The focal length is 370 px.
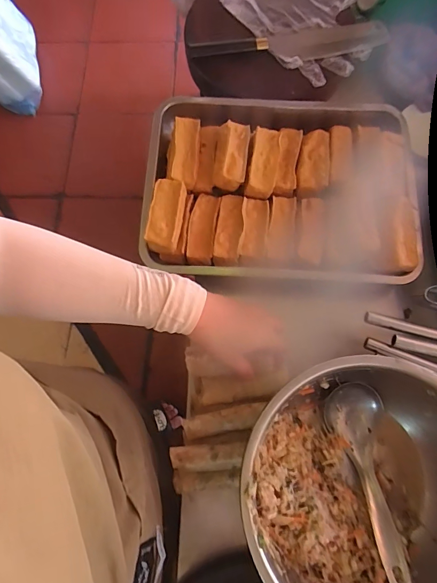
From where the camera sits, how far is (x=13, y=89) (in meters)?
1.457

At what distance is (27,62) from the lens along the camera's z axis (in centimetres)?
147.2

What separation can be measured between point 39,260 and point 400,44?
2.235 feet

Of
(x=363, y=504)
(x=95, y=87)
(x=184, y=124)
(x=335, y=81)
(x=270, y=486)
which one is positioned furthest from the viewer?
(x=95, y=87)

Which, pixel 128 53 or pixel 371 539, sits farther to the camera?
pixel 128 53

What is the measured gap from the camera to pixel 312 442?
1.546 feet

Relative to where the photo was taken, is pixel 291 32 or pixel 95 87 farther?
pixel 95 87

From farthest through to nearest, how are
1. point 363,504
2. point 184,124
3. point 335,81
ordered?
point 335,81, point 184,124, point 363,504

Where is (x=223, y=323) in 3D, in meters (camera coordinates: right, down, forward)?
(0.005, 0.034, 0.393)

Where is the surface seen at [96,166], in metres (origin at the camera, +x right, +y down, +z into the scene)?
(-0.533, -0.545, 1.600)

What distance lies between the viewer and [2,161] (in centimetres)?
156.1

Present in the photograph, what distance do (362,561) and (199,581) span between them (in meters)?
0.189

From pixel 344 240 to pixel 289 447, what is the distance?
28.9 centimetres

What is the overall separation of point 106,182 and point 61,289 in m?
1.379

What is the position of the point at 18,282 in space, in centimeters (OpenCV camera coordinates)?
(-17.7, -0.8, 32.4)

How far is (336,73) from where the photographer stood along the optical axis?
59.1 cm

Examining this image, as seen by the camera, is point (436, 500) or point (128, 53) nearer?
point (436, 500)

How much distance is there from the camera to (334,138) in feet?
1.897

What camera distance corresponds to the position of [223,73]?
586 millimetres

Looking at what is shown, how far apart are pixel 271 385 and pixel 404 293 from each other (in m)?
0.249

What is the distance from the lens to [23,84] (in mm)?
1456

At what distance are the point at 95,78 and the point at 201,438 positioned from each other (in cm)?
163.9

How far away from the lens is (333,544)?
1.306ft
